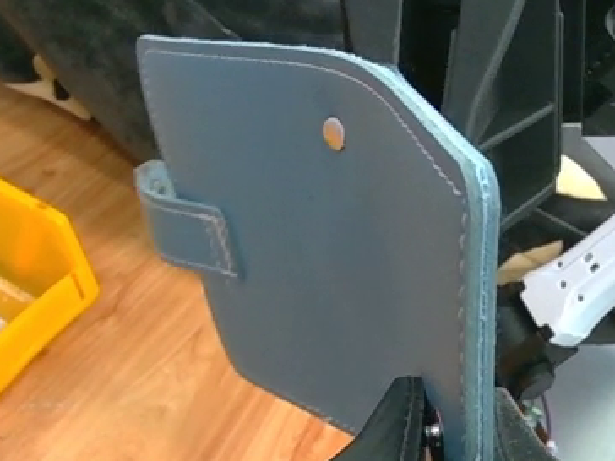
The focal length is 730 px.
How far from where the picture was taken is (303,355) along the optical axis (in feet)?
0.548

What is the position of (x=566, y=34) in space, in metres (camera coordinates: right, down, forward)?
(0.074, -0.056, 0.204)

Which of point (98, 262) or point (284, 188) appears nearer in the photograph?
point (284, 188)

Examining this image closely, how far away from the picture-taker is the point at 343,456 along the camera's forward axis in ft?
0.330

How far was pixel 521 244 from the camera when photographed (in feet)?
1.959

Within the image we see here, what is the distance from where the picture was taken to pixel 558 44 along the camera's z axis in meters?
0.193

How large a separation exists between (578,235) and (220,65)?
1.615 ft

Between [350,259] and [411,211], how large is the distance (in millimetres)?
25

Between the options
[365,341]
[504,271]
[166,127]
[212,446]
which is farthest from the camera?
[504,271]

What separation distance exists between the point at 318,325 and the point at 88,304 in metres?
0.441

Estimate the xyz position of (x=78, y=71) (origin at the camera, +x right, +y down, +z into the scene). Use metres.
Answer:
(-0.157, -0.111, 0.577)

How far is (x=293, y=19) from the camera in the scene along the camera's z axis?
577mm

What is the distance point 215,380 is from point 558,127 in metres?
0.445

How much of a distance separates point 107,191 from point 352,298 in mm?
572

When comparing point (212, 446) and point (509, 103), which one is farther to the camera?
point (212, 446)

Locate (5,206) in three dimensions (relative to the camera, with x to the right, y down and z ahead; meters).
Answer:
(-0.198, -0.014, 0.548)

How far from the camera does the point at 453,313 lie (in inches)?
4.43

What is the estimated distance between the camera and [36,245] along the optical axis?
0.558m

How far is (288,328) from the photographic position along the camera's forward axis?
0.167 meters

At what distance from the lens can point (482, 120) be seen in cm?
17.4

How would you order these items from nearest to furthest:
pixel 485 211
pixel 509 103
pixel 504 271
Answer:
1. pixel 485 211
2. pixel 509 103
3. pixel 504 271

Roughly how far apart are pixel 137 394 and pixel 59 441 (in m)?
0.064

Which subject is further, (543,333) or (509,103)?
(543,333)
